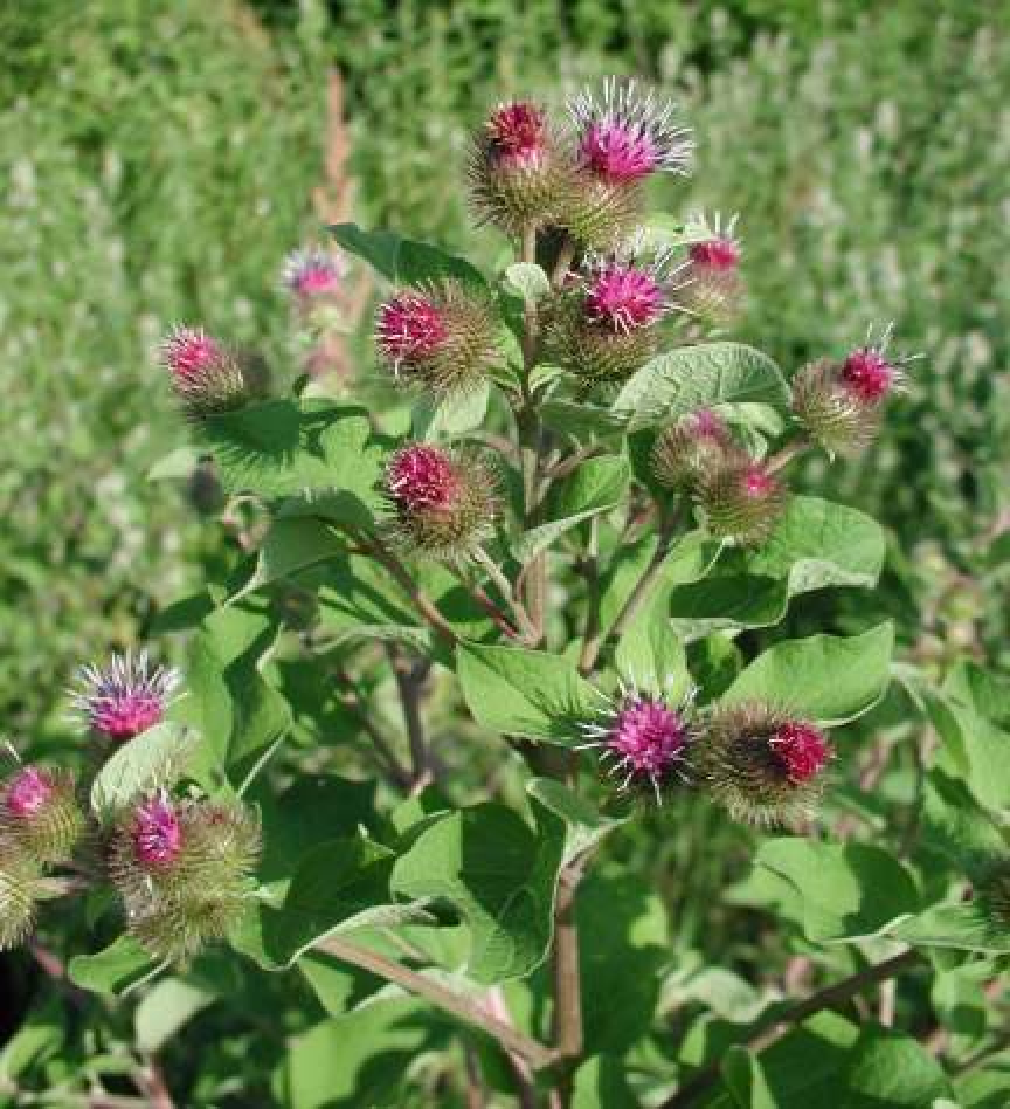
### So how far away from us is the plant stem located at (x=440, y=1000) in this picture?
488 mm

### I'd like the distance from the camera to the broad green leaf located at (x=300, y=455).
464 mm

### I want to know how far the spiky bur located at (x=618, y=160) is from the plant stem located at (x=440, y=1000).
188 mm

### I want to know how far the spiny seed pod located at (x=183, y=871) is from the seed head located at (x=761, y=763).
115 mm

